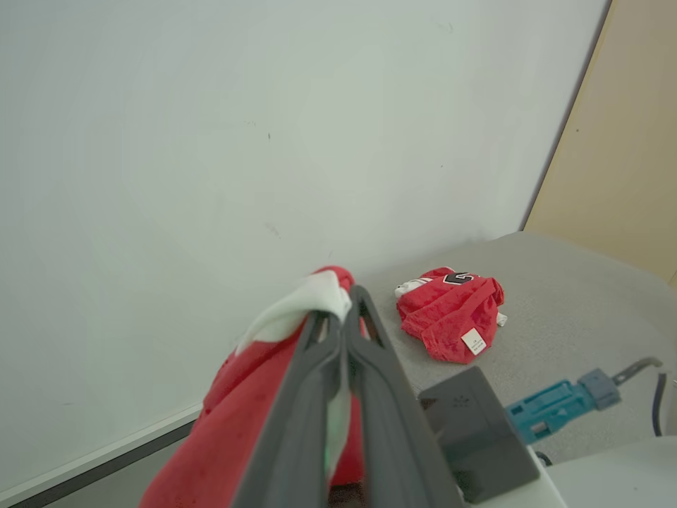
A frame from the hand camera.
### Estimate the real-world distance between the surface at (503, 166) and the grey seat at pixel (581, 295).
About 64.8 cm

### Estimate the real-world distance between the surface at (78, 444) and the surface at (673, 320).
About 119.3 cm

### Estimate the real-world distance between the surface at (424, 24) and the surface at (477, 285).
About 55.2 cm

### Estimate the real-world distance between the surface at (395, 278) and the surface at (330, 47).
About 44.6 cm

